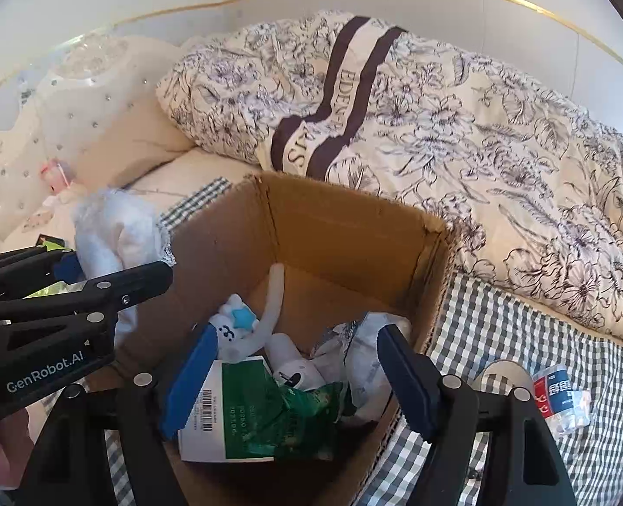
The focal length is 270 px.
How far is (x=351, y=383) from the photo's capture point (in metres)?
0.159

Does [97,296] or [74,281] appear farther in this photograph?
[74,281]

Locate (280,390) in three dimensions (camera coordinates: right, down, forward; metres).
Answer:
(-0.021, 0.098, 0.173)

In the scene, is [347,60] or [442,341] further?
[347,60]

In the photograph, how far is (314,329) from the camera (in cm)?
30.7

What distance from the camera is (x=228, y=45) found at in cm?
61.0

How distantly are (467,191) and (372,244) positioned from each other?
0.706ft

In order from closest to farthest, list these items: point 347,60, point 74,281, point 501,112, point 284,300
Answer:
point 74,281 → point 284,300 → point 501,112 → point 347,60

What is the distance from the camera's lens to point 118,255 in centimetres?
11.3

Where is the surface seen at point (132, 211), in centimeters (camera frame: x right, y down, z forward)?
(-9.2, -2.2, 11.5)

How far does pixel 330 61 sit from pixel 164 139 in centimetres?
51.3

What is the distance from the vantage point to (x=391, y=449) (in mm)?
202

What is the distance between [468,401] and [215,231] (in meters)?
0.260

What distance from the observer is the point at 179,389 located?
75mm

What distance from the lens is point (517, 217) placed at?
0.988 feet

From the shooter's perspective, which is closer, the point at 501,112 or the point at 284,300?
the point at 284,300

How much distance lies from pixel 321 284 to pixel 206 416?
0.221 meters

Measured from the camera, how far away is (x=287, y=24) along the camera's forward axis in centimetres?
59.7

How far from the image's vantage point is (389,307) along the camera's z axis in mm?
317

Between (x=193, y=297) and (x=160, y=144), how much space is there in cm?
61.5

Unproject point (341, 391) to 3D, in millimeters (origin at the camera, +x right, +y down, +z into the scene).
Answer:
(24, 105, 184)

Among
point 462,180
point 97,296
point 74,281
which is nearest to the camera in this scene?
point 97,296

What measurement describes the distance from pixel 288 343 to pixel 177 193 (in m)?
0.451
